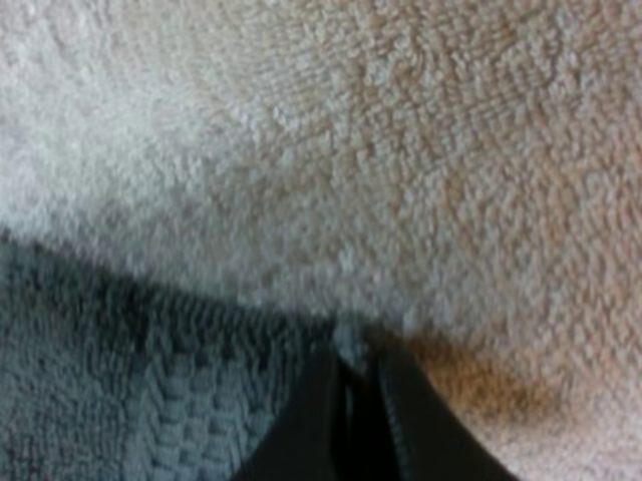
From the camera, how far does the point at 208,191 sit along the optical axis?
0.120m

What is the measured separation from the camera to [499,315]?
12.3cm

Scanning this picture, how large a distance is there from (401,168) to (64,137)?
0.066 m

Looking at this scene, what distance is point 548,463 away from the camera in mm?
132

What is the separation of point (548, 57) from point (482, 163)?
21 mm

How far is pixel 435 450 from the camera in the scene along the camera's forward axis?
0.074 meters

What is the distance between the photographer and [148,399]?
13.0 centimetres

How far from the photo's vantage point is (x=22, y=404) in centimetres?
13.2

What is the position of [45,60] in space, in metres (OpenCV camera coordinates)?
(-0.054, -0.036, 0.117)

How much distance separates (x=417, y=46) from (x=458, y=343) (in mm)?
58

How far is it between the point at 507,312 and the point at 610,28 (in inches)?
2.16

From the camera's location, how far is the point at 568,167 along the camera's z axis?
114mm

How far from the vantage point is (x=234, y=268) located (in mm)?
124

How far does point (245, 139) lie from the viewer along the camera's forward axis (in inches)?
4.62

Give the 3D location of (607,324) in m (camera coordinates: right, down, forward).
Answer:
(0.055, 0.015, 0.122)

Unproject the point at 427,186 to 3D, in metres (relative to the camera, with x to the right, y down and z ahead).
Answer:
(0.019, -0.012, 0.117)

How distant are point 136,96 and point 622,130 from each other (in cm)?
9.0
